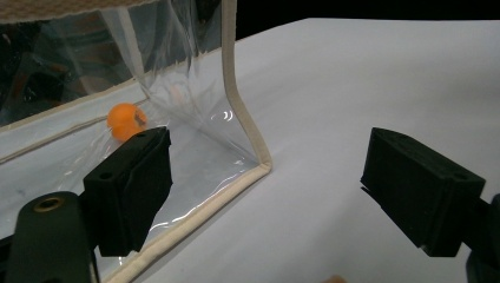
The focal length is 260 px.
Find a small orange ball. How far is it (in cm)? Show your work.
Pixel: (127, 119)
Edge pixels: (111, 128), (140, 111)
Span in the image = sqrt((140 - 111)**2 + (128 - 111)**2) = 34 px
Real span ~ 3.4 cm
Depth = focal length * real span / span in the image = 260 * 3.4 / 34 = 26.0 cm
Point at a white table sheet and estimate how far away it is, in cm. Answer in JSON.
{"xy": [339, 77], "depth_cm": 35.0}
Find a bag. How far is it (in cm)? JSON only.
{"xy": [96, 56], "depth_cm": 37.8}
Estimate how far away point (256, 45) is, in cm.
53.1
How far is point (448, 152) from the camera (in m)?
0.203
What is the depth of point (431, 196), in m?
0.071
